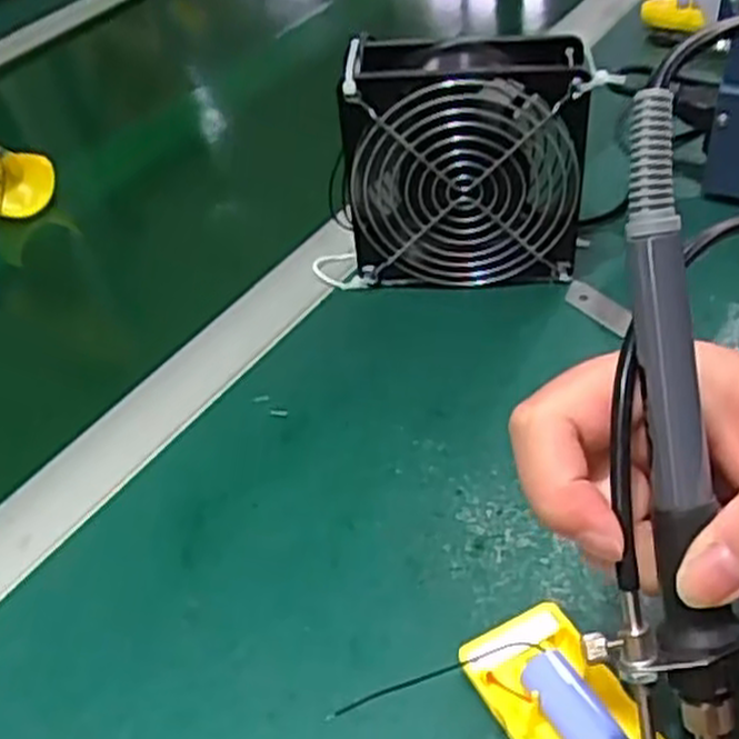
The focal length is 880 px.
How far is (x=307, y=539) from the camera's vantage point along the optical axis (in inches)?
14.94

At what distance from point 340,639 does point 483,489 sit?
0.313ft

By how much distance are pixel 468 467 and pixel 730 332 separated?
159mm

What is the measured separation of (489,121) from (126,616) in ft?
0.91

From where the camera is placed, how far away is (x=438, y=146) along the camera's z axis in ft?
1.43

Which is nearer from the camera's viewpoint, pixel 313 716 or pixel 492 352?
pixel 313 716

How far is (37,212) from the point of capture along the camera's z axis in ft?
2.00

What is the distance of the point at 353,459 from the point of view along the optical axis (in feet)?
1.35

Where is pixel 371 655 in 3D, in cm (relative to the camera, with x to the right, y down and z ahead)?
(0.1, 11.1, 33.6)

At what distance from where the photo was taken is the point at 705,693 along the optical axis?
0.21 metres

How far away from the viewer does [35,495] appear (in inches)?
16.31

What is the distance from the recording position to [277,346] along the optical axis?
472mm

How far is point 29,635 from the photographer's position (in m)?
0.35

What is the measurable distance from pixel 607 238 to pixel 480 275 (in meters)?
0.08

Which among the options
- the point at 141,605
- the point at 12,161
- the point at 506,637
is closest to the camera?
the point at 506,637

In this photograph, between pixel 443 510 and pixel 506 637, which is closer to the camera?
pixel 506 637

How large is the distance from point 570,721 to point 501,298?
259 mm

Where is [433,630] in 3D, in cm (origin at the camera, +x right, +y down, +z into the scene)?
(2.5, 10.3, 33.7)

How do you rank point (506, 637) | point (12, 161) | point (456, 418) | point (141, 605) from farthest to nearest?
point (12, 161) > point (456, 418) > point (141, 605) > point (506, 637)

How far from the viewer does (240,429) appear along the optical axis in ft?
1.42

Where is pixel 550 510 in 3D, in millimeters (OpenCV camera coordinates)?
(44, 34, 207)

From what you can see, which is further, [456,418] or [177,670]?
[456,418]

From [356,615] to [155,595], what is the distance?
8.6 cm
